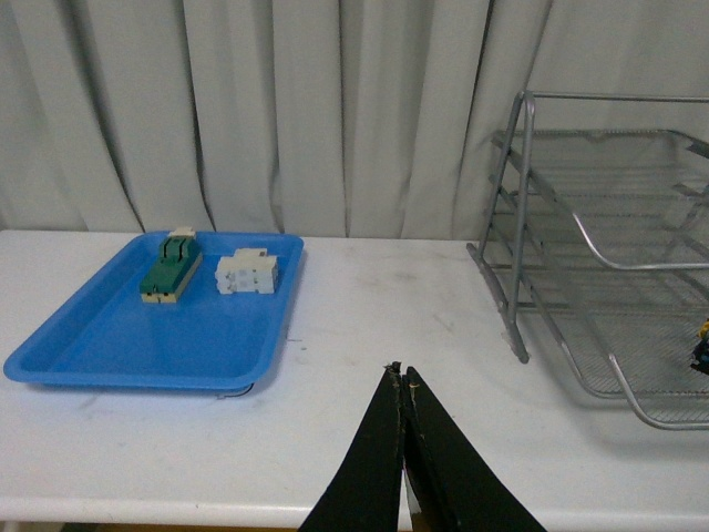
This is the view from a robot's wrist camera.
1. Could you tell me how far apart the spot at 415,150 and the rack at 517,337 really are (metres)?
0.296 m
2. How far away from the viewer does the spot at 321,359 sit (metres)?
0.487 m
3. Between the spot at 415,150 and the rack at 517,337, which is at greater depth?
the spot at 415,150
4. Measure the spot at 404,267 to the spot at 115,178, straight line. Report lengths in metres.
0.460 m
5. Along the viewing direction, how far away is the spot at 404,267 (metres)?
0.662 m
6. quick q: the spot at 551,256 farther from cam than the spot at 271,288? Answer yes or no.
no
